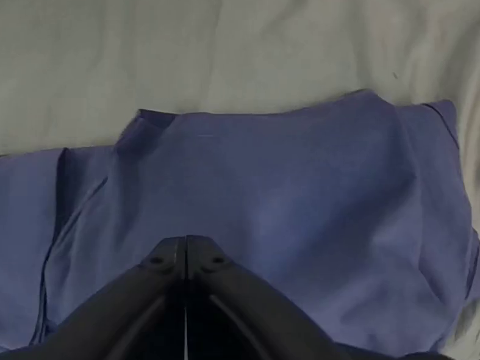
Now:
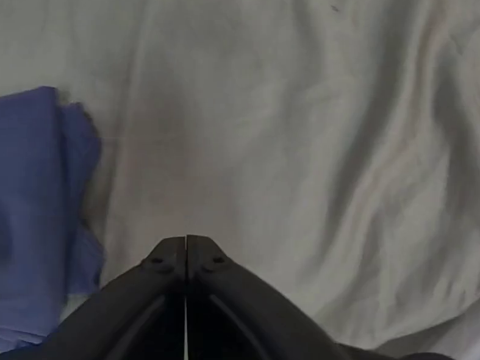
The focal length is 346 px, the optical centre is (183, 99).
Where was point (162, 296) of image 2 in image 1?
on the gripper
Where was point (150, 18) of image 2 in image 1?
[216, 64]
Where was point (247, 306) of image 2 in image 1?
on the gripper
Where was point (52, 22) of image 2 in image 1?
[108, 53]
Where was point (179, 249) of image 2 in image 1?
on the gripper
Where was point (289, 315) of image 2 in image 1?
on the gripper
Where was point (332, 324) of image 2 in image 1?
out of view
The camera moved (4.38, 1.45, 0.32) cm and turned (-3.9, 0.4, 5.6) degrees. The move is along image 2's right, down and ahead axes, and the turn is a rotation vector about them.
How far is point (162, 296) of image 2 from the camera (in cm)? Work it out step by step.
In image 1: it moves with the camera, so can't triangulate
Depth by eye ≈ 7.2 cm
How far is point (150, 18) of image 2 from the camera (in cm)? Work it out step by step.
In image 1: (216, 64)
Lens distortion: small
Corrected for the turn = (216, 64) rotated by (3.9, -0.4, -5.6) degrees = (209, 37)
Disparity in x = 209 - 150 = 59 px
Pixels from centre = 209 - 183 = 26 px
Depth = (focal length × move right - pixels from centre × move ahead) / disparity = (346 × 4.38 - 26 × 0.32) / 59 = (1515.48 - 8.32) / 59 = 1507.16 / 59 = 25.5 cm
